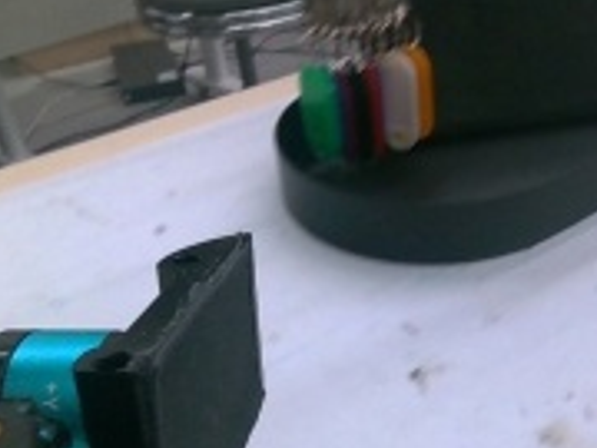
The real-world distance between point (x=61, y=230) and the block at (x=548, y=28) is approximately 26.7 cm.
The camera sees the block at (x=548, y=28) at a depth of 37.7 cm.
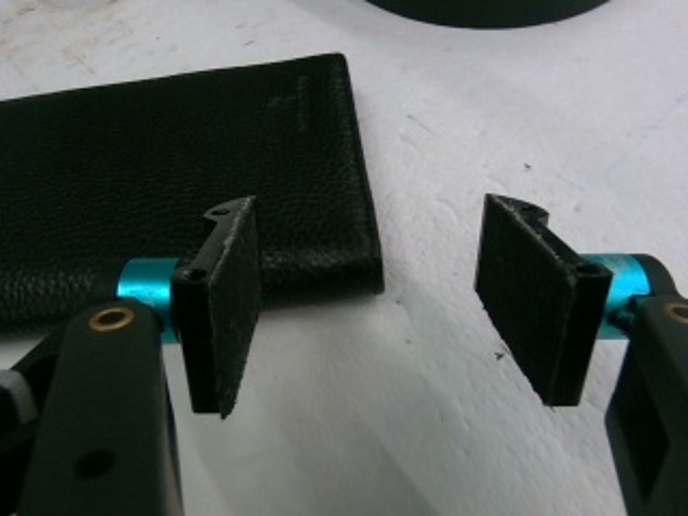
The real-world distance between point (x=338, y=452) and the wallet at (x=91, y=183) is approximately 10.5 cm.
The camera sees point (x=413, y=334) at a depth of 12.6 cm.
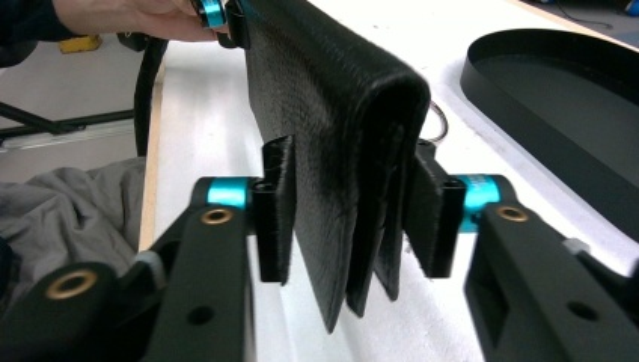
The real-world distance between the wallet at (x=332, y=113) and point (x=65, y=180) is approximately 42.3 cm.
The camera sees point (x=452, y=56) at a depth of 37.6 cm.
